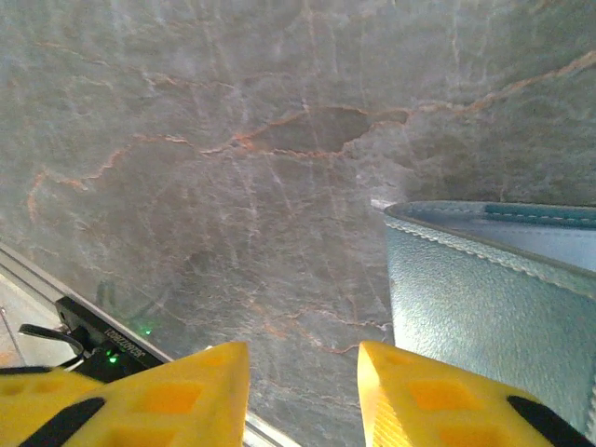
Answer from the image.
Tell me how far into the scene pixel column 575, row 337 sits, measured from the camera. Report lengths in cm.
7.6 centimeters
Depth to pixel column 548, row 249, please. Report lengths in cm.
9.7 centimeters
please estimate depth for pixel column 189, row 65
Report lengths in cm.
15.2 centimeters
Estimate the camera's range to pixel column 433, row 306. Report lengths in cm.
10.2 centimeters
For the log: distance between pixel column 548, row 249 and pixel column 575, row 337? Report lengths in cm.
2.8 centimeters
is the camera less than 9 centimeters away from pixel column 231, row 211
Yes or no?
No
